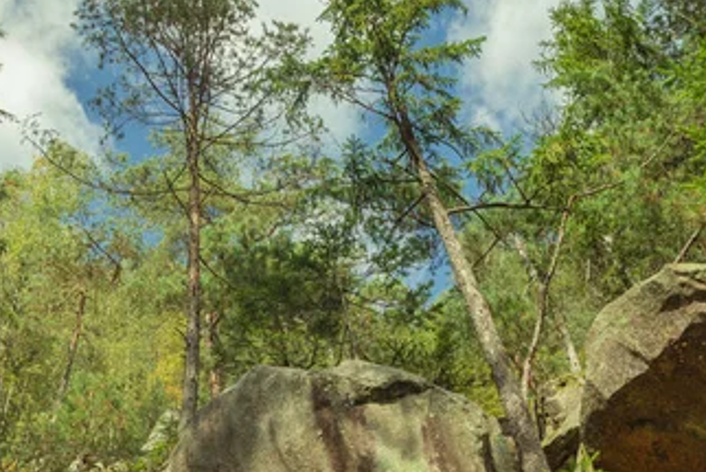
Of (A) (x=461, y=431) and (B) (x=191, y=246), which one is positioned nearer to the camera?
(A) (x=461, y=431)

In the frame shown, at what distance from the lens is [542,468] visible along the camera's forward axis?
9574mm

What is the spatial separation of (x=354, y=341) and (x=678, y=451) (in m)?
6.34

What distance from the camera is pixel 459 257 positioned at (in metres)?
11.7

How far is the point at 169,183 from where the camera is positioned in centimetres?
1413

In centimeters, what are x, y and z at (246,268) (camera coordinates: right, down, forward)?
(-212, 66, 1402)

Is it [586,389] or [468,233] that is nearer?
[586,389]

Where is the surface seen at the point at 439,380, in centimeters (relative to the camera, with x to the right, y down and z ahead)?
(168, 279, 1339)

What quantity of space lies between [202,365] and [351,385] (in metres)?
11.5

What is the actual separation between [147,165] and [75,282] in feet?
25.3

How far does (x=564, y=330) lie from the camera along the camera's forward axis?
59.4ft

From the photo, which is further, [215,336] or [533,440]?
[215,336]

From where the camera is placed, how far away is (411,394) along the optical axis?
998 cm

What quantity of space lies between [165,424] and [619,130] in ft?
42.6

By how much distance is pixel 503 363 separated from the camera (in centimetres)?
1031

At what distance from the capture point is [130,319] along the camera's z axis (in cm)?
2474

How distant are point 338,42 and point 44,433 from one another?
47.7ft

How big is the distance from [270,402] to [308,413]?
1.99ft

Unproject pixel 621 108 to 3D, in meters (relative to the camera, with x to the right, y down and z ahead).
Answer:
(5.30, -2.50, 13.66)

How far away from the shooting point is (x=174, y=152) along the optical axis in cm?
1747

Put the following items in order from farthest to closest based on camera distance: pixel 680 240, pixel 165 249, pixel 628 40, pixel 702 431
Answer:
pixel 165 249 → pixel 628 40 → pixel 680 240 → pixel 702 431

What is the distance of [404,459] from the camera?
914cm

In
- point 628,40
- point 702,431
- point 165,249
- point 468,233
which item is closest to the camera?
point 702,431
